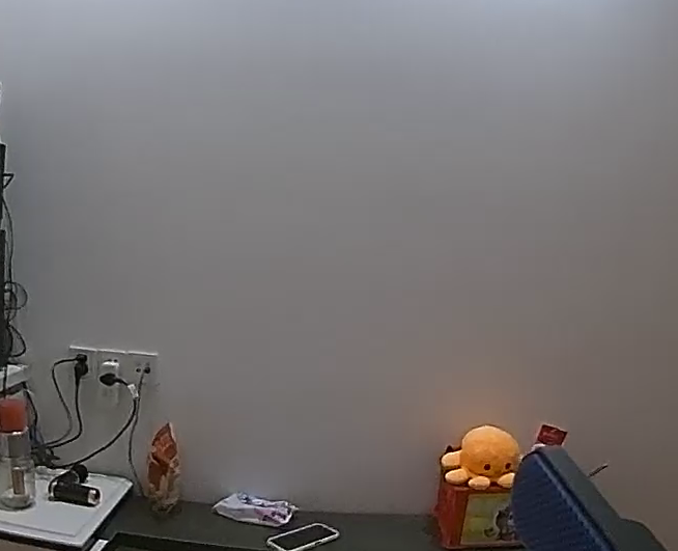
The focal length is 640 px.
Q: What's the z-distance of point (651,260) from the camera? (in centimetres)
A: I'd say 155.3 centimetres.
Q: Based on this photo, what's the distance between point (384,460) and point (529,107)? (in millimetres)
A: That's roughly 947 millimetres.
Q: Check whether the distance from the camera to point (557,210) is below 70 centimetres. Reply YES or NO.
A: NO.
